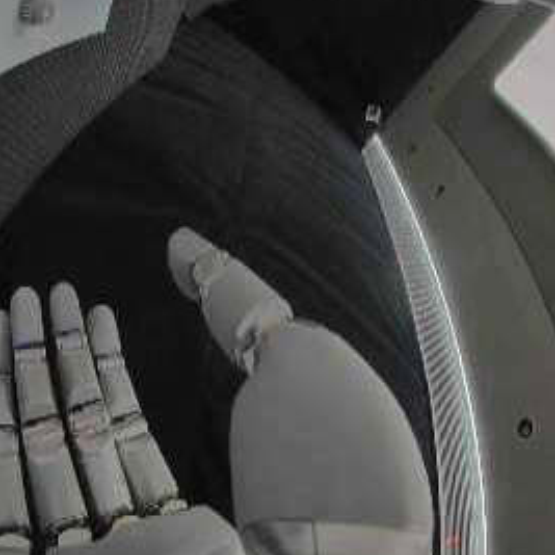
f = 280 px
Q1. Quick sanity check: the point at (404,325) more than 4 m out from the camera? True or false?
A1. false

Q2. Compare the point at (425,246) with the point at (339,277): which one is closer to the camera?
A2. Pretty sure it's the point at (339,277).

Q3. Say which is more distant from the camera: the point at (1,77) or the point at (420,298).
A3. That would be the point at (420,298).

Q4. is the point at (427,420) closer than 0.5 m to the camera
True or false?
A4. false

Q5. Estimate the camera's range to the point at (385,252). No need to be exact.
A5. The camera is 1.9 m from the point at (385,252).

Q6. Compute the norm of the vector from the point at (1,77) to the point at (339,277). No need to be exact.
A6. That's roughly 1.1 m.

